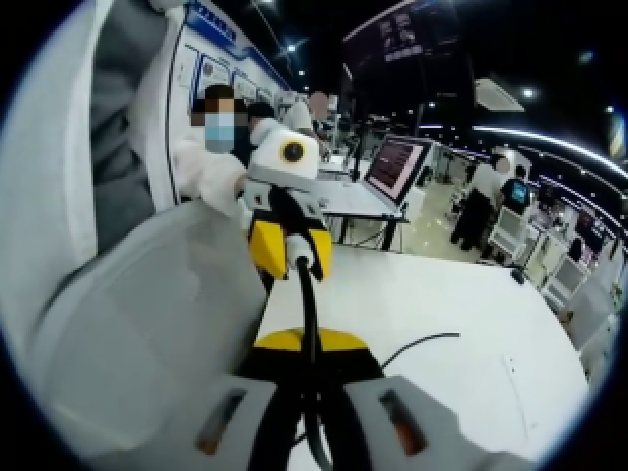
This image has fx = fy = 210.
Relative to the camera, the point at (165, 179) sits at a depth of 0.25 m.
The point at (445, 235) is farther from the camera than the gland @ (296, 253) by 2.93 m.
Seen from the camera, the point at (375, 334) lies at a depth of 0.37 m.
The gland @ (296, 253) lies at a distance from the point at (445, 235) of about 3.74 m.
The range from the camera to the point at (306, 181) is 0.23 m.
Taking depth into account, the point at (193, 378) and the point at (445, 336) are 0.49 m apart.
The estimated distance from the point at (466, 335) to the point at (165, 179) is 0.69 m.
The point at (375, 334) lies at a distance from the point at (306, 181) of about 0.32 m.
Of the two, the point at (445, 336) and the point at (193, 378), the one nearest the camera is the point at (193, 378).
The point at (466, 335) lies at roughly 0.36 m from the camera.
